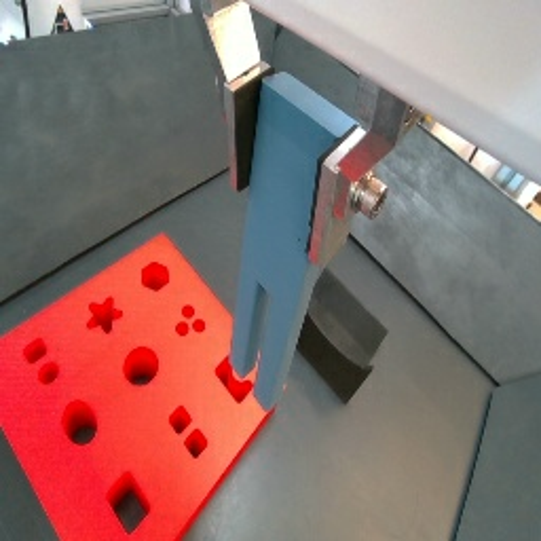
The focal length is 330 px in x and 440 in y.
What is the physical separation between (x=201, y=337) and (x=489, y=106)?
1.176ft

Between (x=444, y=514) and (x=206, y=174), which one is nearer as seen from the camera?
(x=444, y=514)

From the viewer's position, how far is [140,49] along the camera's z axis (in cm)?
50.4

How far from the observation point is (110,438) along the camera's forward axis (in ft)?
1.026

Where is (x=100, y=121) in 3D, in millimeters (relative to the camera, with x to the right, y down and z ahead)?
(-233, -161, 467)

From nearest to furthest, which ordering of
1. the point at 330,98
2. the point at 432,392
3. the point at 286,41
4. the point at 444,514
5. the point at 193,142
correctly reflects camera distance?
1. the point at 444,514
2. the point at 432,392
3. the point at 193,142
4. the point at 330,98
5. the point at 286,41

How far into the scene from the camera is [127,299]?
39.1cm

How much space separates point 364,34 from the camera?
0.238 feet

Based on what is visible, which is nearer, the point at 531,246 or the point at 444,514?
the point at 444,514

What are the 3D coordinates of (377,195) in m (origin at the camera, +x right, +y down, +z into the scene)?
(0.035, -0.018, 0.101)

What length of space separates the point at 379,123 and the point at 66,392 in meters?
0.343

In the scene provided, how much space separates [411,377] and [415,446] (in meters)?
0.084

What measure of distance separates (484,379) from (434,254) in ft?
0.574

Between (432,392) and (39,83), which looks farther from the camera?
(432,392)

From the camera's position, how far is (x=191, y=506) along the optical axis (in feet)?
0.994

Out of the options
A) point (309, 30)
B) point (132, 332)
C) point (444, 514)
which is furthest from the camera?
point (444, 514)

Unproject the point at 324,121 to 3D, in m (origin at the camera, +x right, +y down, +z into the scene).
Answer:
(0.021, -0.040, 0.117)

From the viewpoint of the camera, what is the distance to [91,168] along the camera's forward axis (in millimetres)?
460

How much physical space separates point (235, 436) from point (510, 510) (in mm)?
336

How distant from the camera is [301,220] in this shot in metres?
0.136

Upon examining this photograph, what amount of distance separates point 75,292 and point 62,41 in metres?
0.255

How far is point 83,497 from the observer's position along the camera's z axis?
0.284 metres

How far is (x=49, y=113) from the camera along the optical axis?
1.385 ft
